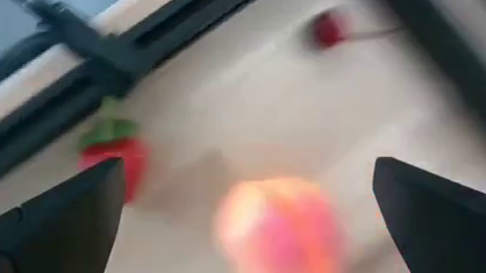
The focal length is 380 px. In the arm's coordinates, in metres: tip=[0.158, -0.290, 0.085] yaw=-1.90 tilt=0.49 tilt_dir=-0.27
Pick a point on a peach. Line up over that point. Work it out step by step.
Peach: pixel (279, 232)
Going straight down, the gripper lands at: (251, 167)
Offset right in the image ≈ 0.010 m
Offset up in the image ≈ -0.025 m
Image right, in the arm's axes = (cos(yaw), sin(yaw)) = (cos(-1.90), sin(-1.90)) = (-0.323, -0.946)
Image up, in the arm's axes = (-sin(yaw), cos(yaw)) = (0.946, -0.323)
Move = offset right * image right + offset up * image up = 0.010 * (-0.323, -0.946) + (-0.025) * (0.946, -0.323) = (-0.027, -0.001) m
Target = tip + move = (0.158, -0.290) + (-0.027, -0.001) = (0.131, -0.291) m
Distance to move = sqrt((-0.027)^2 + (-0.001)^2) = 0.027 m
Lined up before moving (within 0.02 m)? 0.027 >= 0.02, so no
